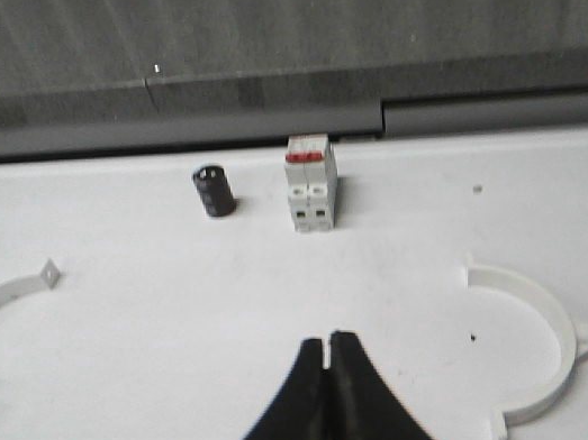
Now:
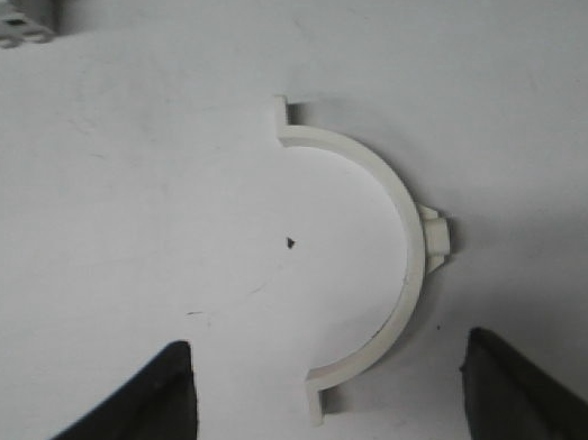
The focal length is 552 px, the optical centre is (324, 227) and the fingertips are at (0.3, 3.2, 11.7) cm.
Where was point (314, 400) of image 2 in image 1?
[498, 422]
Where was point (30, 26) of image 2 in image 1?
[325, 218]
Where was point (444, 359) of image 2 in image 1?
out of view
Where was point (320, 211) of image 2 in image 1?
[494, 322]
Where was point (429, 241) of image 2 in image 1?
[578, 331]
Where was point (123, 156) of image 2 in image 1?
[363, 285]
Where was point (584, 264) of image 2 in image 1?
out of view
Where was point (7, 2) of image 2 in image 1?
[325, 197]
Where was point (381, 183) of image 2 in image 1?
[537, 309]
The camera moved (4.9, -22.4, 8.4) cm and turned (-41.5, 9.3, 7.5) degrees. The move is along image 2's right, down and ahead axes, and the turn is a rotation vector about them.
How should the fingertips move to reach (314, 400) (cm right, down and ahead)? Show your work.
Match in image 1: (498, 422)
Lens distortion: small
With the camera's turn undone = (498, 422) rotated by (41.5, -9.3, -7.5) degrees = (400, -15)
Parallax in y = -15 - 400 = -415 px
Pixels from centre = -15 - 227 = -242 px
Depth = (focal length × move down - pixels from centre × move ahead) / parallax = (552 × (-22.4) - (-242) × 8.4) / (-415) = (-12364.8 - (-2032.8)) / (-415) = -10332 / (-415) = 24.9 cm
Right of the camera = (x - centre x) × depth / focal length = (314 - 324) × 24.9 / 552 = -0.5 cm
Down from the camera = (y - centre y) × depth / focal length = (400 - 227) × 24.9 / 552 = 7.8 cm
From the fingertips = (right, down, depth) - fingertips = (-0.5, 7.8, 24.9) - (0.3, 3.2, 11.7) = (-0.8, 4.6, 13.2) cm
Between the fingers? no
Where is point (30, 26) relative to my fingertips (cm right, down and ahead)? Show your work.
Match in image 1: (325, 218)
Lens distortion: small
With the camera's turn undone = (325, 218) rotated by (41.5, -9.3, -7.5) degrees = (178, -274)
Parallax in y = -274 - 26 = -300 px
Pixels from centre = -274 - 227 = -501 px
Depth = (focal length × move down - pixels from centre × move ahead) / parallax = (552 × (-22.4) - (-501) × 8.4) / (-300) = (-12364.8 - (-4208.4)) / (-300) = -8156.4 / (-300) = 27.2 cm
Right of the camera ≈ -14.3 cm
Down from the camera ≈ -9.8 cm
From the fingertips = (right, down, depth) - fingertips = (-14.3, -9.8, 27.2) - (0.3, 3.2, 11.7) = (-14.6, -13.0, 15.5) cm
Between the fingers? no
